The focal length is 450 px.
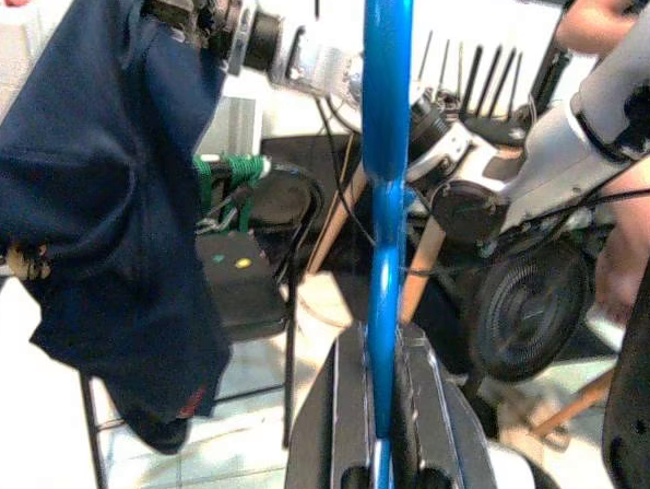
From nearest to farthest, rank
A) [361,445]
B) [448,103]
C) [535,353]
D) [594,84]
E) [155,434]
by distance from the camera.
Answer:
[361,445]
[594,84]
[448,103]
[155,434]
[535,353]

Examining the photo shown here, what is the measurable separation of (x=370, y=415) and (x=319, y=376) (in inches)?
0.60

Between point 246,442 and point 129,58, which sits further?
point 246,442

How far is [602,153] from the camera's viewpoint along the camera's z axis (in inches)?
11.19

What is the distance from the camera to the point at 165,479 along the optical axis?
87.0 cm

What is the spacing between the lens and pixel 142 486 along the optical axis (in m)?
0.86

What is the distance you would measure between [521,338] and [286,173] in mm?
604

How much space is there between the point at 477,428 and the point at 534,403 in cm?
124.5

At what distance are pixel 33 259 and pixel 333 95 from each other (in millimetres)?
299

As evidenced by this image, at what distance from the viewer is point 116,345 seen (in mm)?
446

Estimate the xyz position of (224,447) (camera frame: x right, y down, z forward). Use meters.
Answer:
(-0.213, 0.430, 0.921)

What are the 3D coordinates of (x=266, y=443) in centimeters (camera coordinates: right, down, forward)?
(-12.7, 42.8, 93.7)

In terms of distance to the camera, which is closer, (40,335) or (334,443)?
(334,443)

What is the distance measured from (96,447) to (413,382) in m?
0.96

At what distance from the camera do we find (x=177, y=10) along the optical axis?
0.34 meters

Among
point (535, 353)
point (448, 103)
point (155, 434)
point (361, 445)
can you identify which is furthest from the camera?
point (535, 353)

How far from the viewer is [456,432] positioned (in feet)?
0.23

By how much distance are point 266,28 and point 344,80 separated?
74mm

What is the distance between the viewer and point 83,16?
13.36 inches

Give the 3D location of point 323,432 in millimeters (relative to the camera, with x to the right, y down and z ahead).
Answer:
(0, 32, 74)

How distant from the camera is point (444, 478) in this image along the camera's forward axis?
0.06 meters

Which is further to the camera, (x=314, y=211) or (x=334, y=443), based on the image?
(x=314, y=211)

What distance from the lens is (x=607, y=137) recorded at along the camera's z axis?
10.94 inches
